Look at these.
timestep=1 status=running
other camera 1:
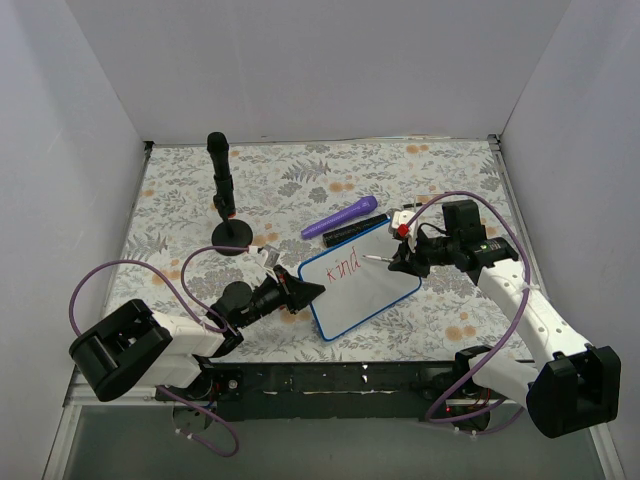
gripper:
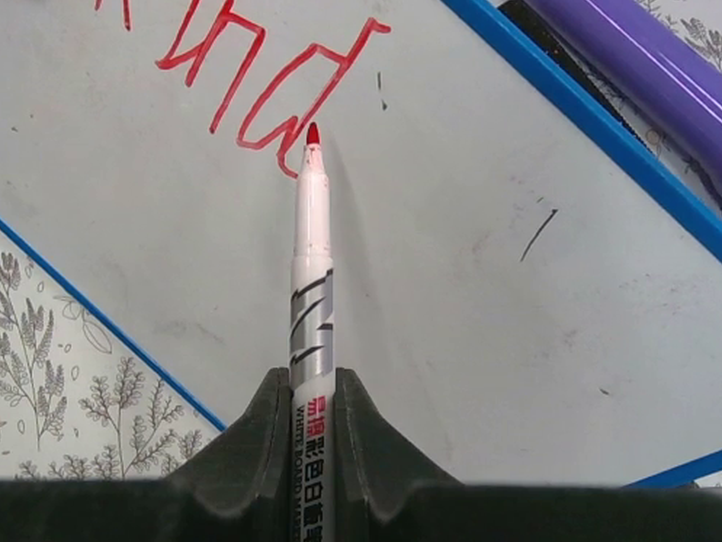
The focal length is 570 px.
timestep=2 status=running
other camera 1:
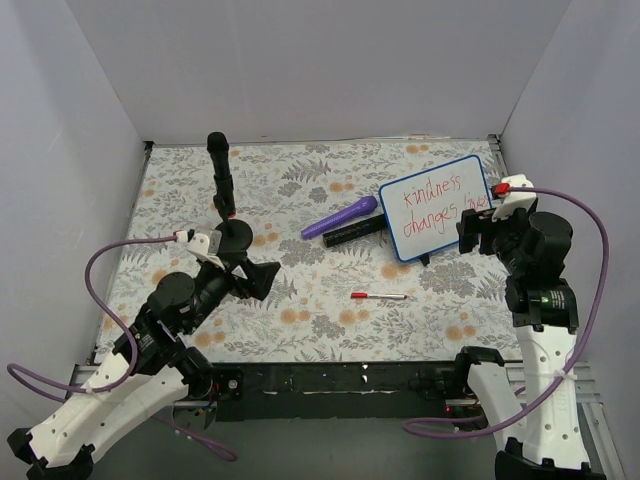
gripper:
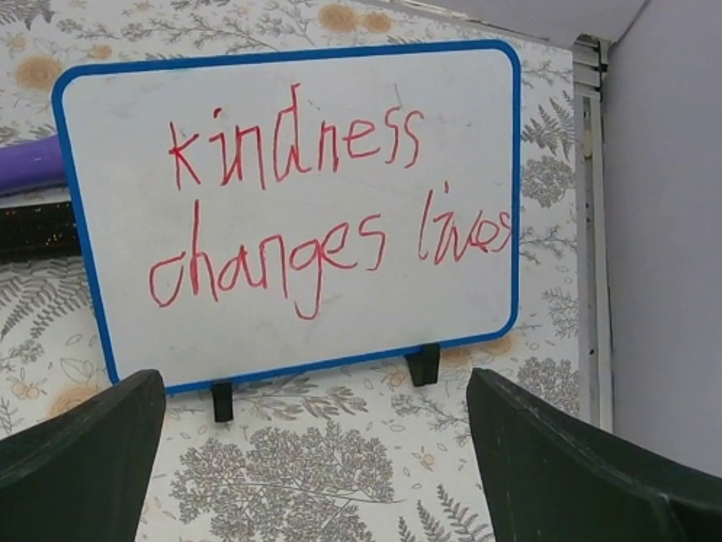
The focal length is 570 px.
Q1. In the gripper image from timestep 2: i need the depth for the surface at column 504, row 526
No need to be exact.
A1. 118 mm

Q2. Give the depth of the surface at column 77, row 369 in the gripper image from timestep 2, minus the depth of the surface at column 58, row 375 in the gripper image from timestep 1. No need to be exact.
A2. 120 mm

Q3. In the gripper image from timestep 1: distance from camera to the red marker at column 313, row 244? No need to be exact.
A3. 130 mm

